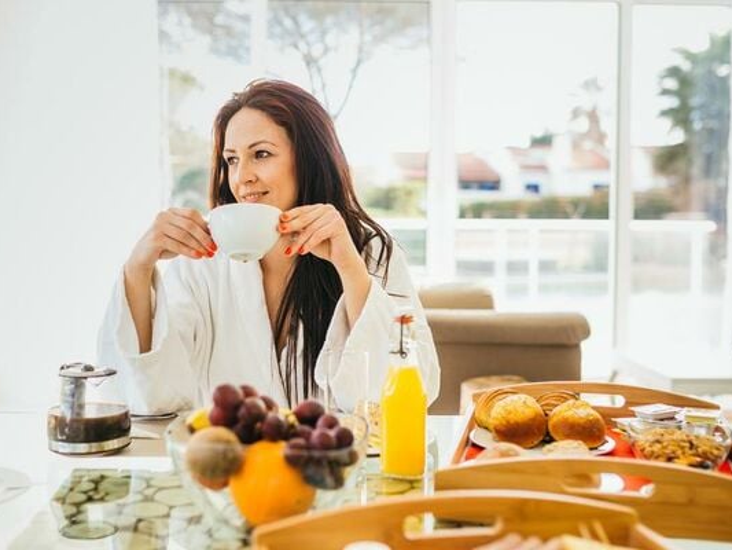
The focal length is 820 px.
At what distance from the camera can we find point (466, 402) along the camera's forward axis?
259 cm

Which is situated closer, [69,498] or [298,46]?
[69,498]

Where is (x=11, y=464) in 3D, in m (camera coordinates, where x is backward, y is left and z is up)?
(-1.08, 0.47, -0.25)

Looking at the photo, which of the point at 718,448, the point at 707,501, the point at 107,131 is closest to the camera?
the point at 707,501

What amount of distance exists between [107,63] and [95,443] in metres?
3.67

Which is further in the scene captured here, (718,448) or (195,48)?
(195,48)

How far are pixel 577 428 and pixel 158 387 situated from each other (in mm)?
679

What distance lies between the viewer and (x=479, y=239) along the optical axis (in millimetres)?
4989

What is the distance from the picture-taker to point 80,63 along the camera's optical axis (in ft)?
14.3

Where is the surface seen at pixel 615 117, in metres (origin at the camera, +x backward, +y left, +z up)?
(-4.83, -1.47, 0.92)

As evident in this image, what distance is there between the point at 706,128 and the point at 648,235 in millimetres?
706

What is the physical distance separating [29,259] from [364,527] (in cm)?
411

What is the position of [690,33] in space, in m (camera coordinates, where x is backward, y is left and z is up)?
(-4.83, -1.90, 1.41)

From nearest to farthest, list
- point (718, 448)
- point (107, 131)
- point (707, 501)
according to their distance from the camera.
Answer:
point (707, 501)
point (718, 448)
point (107, 131)

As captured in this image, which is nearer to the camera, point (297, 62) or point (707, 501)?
point (707, 501)

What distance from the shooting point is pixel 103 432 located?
1097 millimetres

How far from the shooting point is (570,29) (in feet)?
15.7

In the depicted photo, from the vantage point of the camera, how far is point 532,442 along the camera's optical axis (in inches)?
42.5

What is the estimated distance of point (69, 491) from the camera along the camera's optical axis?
955 millimetres

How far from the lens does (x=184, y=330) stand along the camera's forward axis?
1.52m

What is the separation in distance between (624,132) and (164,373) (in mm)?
4023

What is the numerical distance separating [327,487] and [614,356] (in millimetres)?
3279

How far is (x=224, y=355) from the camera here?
1545 millimetres
